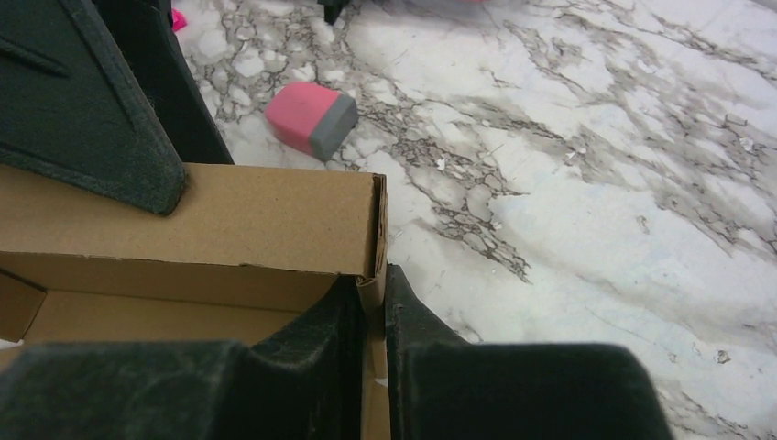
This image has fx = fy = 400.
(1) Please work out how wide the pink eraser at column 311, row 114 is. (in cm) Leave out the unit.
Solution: 5.5
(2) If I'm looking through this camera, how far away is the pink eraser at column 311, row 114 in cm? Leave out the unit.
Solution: 25.5
